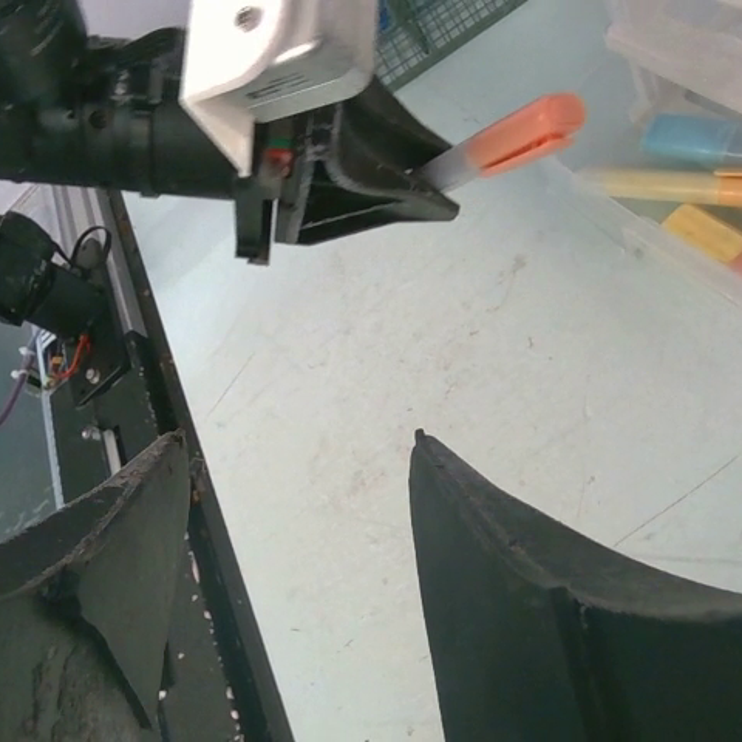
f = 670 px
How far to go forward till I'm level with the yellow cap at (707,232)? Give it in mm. 184
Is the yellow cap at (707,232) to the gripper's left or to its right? right
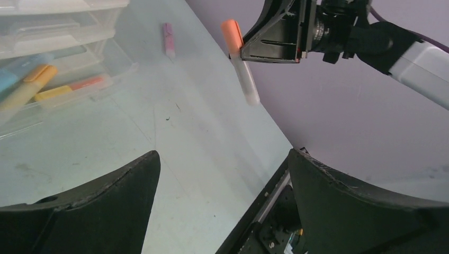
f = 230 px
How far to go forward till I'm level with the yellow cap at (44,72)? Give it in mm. 189
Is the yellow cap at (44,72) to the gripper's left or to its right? left
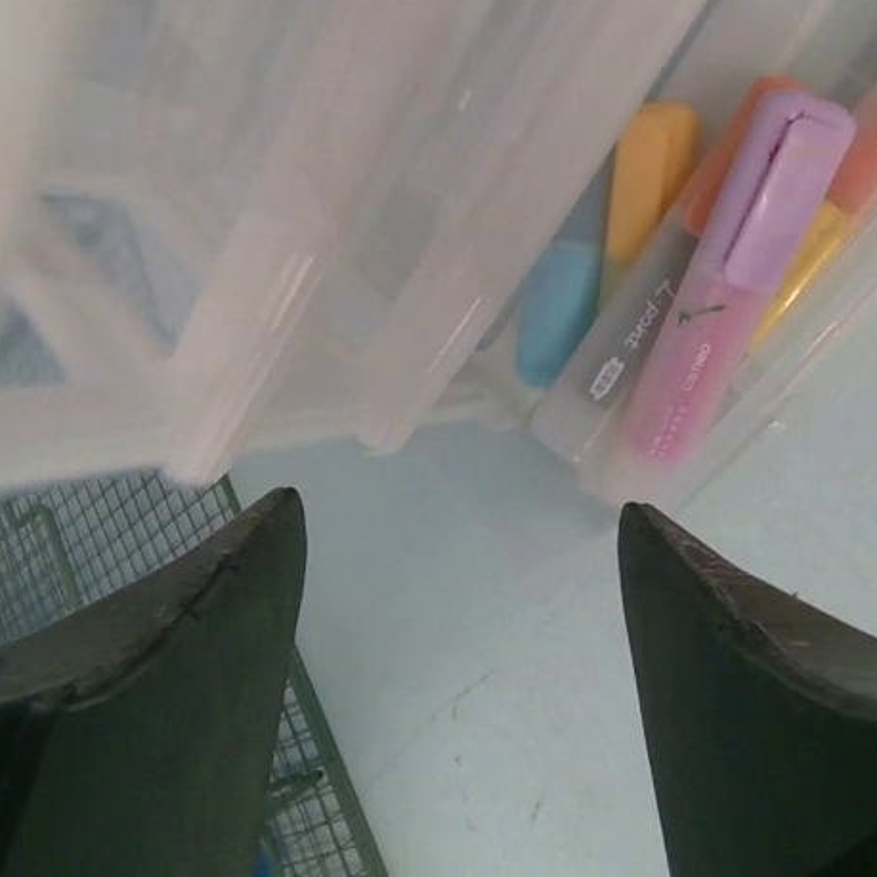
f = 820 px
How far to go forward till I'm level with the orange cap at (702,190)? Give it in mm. 102
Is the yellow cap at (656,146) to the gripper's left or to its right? right
